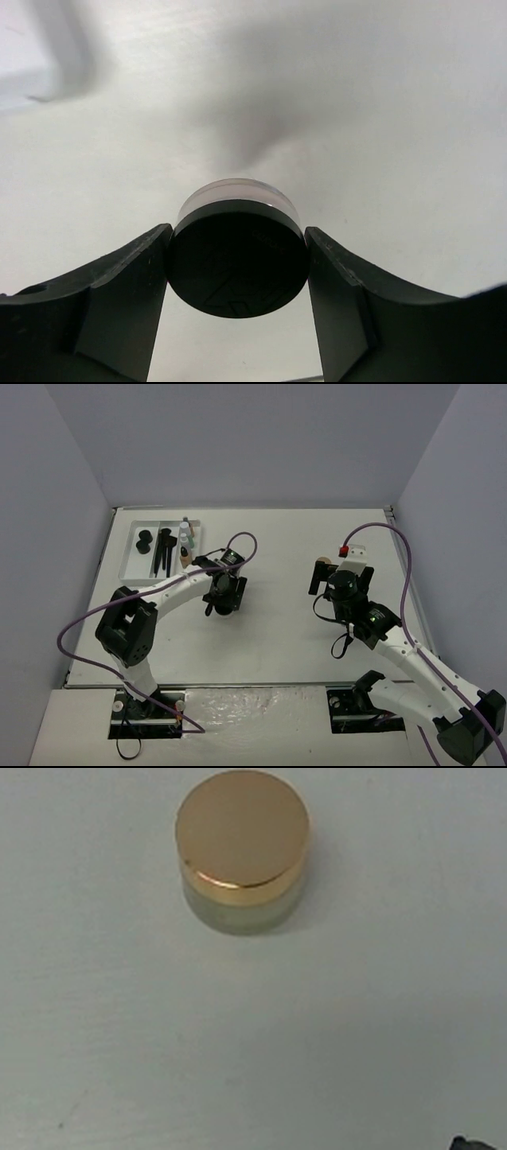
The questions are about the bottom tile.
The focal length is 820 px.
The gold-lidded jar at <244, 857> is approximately 53 mm in width.
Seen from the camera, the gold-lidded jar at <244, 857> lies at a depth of 324 mm.
